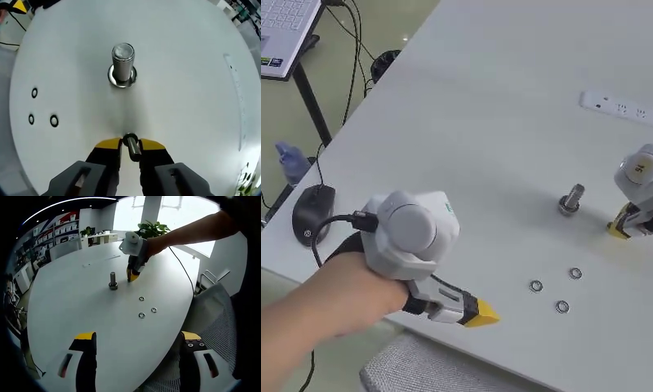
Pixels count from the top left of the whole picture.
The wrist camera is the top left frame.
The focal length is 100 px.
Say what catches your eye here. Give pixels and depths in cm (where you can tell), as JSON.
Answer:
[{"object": "small bolt", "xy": [132, 147]}, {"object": "large steel bolt", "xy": [123, 63], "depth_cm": 8.0}]

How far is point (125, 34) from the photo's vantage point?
0.502ft

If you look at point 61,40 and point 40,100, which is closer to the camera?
point 40,100

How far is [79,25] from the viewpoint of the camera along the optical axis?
15.1 cm

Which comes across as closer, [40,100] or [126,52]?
[126,52]

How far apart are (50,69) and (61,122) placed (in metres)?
0.091

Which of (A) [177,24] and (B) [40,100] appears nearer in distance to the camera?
(B) [40,100]

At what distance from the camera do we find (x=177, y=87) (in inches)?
5.69

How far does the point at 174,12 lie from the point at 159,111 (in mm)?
260

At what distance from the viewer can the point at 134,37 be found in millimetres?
153

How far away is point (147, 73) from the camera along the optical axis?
14.3cm

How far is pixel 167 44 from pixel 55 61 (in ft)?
0.657

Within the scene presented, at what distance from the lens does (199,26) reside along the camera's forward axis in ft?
0.606

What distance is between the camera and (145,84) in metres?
0.140

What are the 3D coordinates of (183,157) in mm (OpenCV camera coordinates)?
(84, 94, 127)

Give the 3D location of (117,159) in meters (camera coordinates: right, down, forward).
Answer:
(-0.010, 0.049, 0.071)

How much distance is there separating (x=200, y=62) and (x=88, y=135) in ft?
0.758

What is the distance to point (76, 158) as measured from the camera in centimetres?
11.5
